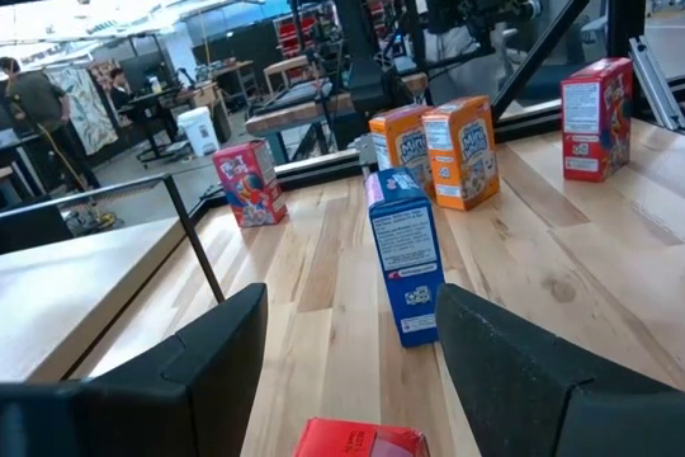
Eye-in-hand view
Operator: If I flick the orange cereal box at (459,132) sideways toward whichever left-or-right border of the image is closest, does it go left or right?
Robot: right
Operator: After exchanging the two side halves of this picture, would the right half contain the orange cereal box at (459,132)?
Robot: no
